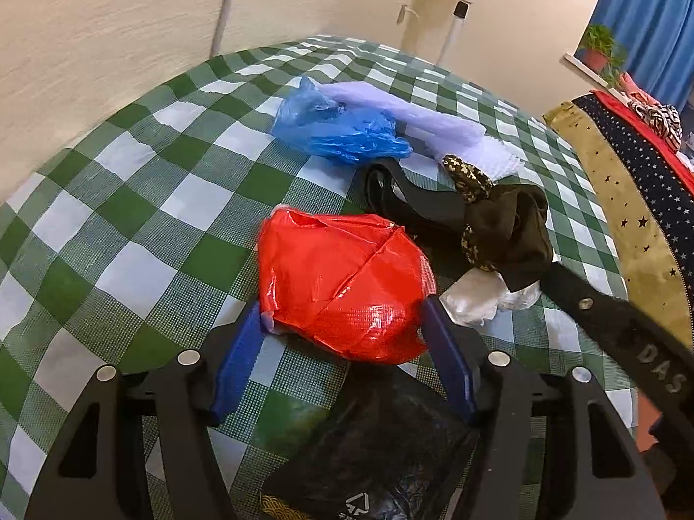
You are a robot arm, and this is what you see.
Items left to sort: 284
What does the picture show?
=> A black gripper reaches around a shiny red plastic bundle on a green and white checked cloth, with other plastic bags and a dark bow-like item nearby.
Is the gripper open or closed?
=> Open, around an object
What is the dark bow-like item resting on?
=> The checked tablecloth
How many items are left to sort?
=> 284 items
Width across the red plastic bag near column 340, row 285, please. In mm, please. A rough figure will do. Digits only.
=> 70
